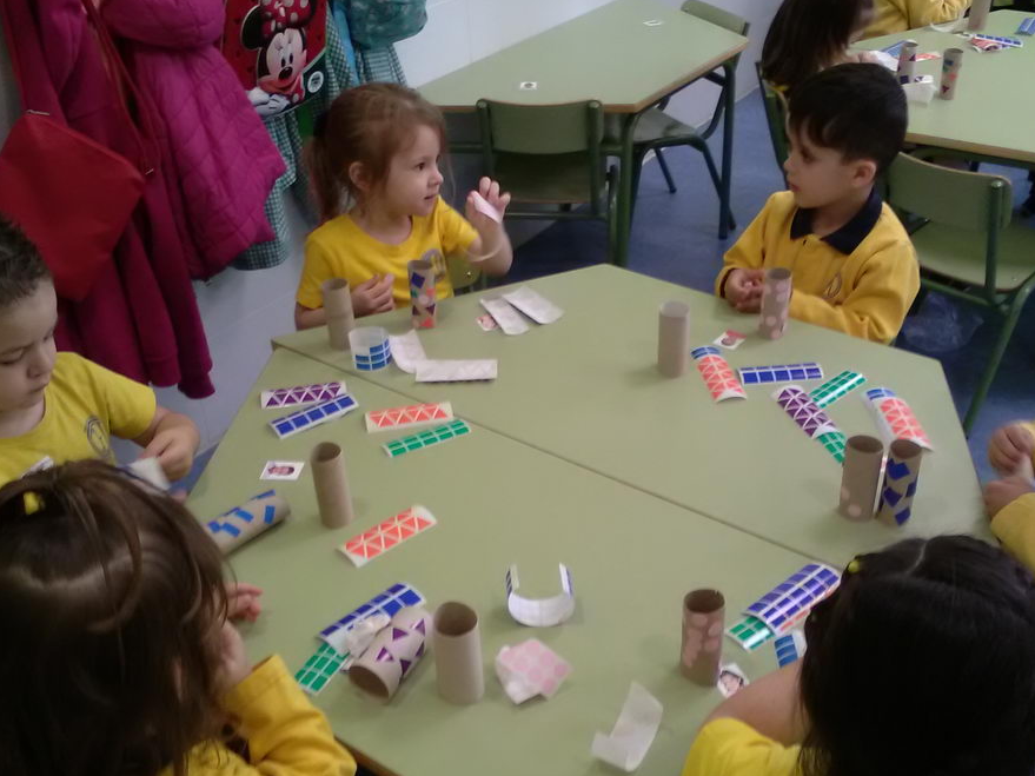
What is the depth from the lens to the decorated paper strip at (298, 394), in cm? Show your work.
Opposite edges: (259, 401), (347, 389)
Physical size across the view ≈ 17.1 cm
Size in the image = sqrt((347 - 259)^2 + (401 - 389)^2) = 89 px
Focal length ≈ 1000 px
Depth = focal length * physical size / size in the image = 1000 * 17.1 / 89 = 192.1 cm
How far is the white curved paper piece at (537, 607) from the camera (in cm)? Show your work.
Opposite edges: (505, 596), (575, 596)
Physical size across the view ≈ 10.0 cm
Size in the image = 575 - 505 = 70 px
Depth = focal length * physical size / size in the image = 1000 * 10.0 / 70 = 142.9 cm
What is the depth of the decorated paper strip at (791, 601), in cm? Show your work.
Opposite edges: (736, 642), (837, 570)
Physical size across the view ≈ 17.9 cm
Size in the image = sqrt((837 - 736)^2 + (642 - 570)^2) = 124 px
Depth = focal length * physical size / size in the image = 1000 * 17.9 / 124 = 144.4 cm
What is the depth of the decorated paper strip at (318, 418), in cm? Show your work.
Opposite edges: (272, 432), (356, 400)
Physical size across the view ≈ 16.8 cm
Size in the image = sqrt((356 - 272)^2 + (432 - 400)^2) = 90 px
Depth = focal length * physical size / size in the image = 1000 * 16.8 / 90 = 186.7 cm
